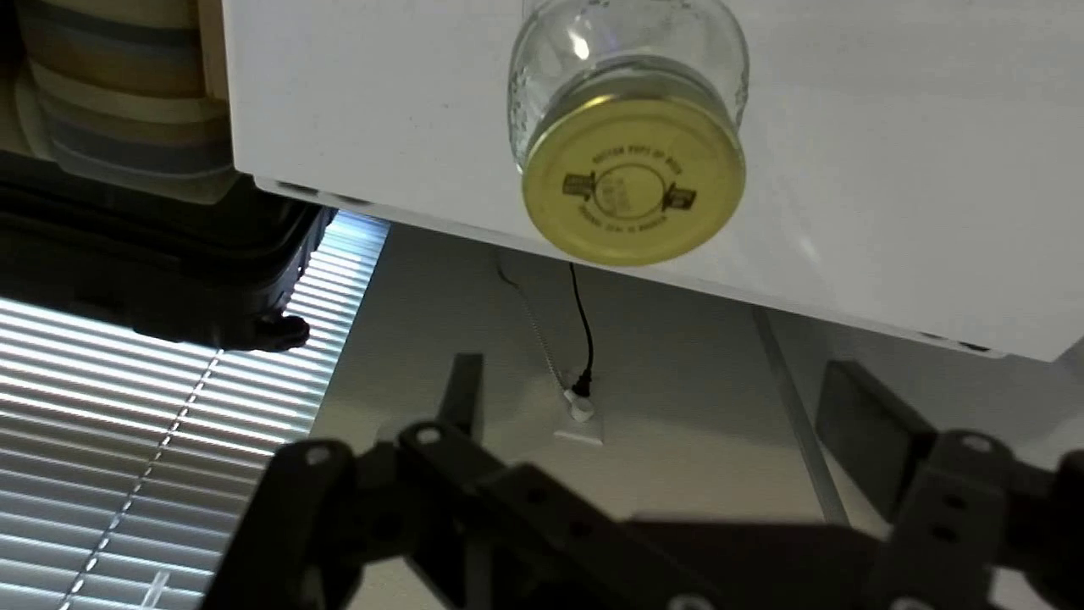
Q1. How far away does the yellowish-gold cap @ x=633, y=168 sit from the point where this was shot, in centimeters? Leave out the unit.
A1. 17.8

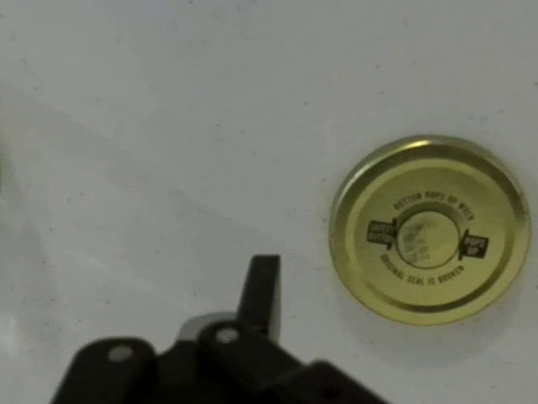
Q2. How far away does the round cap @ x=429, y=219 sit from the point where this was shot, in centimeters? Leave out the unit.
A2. 19.6

